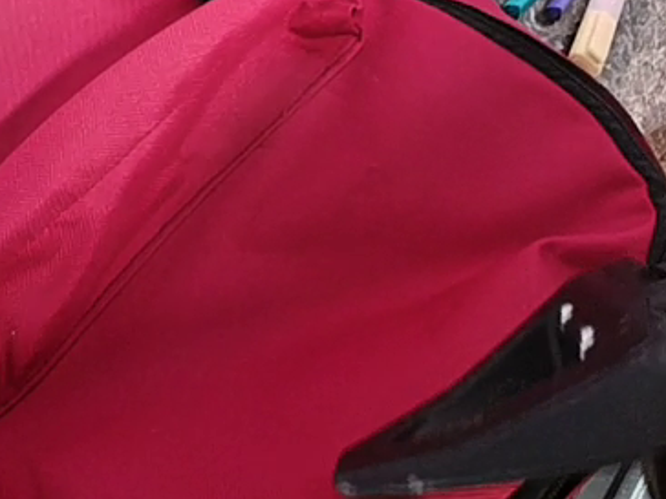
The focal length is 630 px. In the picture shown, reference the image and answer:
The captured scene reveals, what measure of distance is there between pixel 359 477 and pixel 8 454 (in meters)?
0.135

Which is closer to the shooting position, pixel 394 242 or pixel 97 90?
pixel 97 90

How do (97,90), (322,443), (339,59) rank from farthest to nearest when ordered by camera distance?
1. (339,59)
2. (97,90)
3. (322,443)

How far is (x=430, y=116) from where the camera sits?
0.242 m

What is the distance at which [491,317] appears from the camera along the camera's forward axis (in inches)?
7.65

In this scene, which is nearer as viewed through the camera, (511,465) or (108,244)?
(511,465)

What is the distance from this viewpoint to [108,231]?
21.1 cm

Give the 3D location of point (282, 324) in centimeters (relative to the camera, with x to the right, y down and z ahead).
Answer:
(-1.7, 2.5, 21.2)

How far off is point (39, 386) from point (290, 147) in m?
0.131

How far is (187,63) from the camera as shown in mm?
214

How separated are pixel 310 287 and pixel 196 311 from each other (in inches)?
1.62

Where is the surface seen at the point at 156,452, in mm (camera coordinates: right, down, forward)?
(-56, 63, 186)

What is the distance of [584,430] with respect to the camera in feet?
0.328

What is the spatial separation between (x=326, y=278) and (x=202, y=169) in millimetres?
64

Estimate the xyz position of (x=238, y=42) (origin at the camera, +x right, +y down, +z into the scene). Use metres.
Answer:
(-0.036, -0.078, 0.227)

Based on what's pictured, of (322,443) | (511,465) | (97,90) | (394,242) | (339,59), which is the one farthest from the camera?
(339,59)

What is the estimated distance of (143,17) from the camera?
0.233 meters

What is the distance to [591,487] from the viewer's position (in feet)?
1.041

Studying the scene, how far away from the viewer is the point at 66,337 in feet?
0.698

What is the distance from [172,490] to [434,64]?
188 millimetres

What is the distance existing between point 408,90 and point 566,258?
0.095m

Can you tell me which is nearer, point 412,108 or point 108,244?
point 108,244

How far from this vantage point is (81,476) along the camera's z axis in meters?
0.182
